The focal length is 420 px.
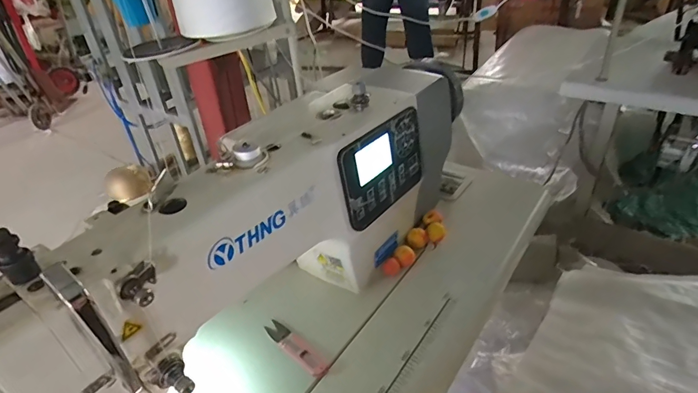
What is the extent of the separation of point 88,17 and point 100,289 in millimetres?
1709

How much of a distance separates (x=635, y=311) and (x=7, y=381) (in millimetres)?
987

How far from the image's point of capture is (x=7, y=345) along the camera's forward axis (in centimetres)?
24.5

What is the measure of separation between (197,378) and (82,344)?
8.64 inches

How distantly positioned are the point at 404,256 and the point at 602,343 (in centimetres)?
50.9

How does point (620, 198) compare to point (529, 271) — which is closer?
point (529, 271)

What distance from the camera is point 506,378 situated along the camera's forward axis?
774 mm

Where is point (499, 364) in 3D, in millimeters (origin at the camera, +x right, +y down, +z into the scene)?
(294, 330, 821)

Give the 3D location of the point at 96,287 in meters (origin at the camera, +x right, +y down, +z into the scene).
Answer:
(-0.167, 0.060, 0.276)

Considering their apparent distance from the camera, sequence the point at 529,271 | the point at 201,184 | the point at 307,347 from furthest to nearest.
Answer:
the point at 529,271 > the point at 307,347 > the point at 201,184

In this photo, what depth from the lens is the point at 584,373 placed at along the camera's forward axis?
74.4 cm

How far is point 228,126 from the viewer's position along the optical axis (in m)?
1.110

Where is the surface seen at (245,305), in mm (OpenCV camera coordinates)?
(-135, 142, 546)

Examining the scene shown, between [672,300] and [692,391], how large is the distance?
21.2 centimetres

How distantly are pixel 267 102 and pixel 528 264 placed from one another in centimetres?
82.8

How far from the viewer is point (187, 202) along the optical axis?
0.349 metres

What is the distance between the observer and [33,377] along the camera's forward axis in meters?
0.260

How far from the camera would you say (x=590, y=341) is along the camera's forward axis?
80.2cm

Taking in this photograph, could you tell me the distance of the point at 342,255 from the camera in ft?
1.625

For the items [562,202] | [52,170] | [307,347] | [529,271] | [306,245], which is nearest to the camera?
[306,245]

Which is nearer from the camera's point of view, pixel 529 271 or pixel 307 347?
pixel 307 347

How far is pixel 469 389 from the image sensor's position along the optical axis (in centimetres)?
100.5

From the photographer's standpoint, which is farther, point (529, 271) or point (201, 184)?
point (529, 271)
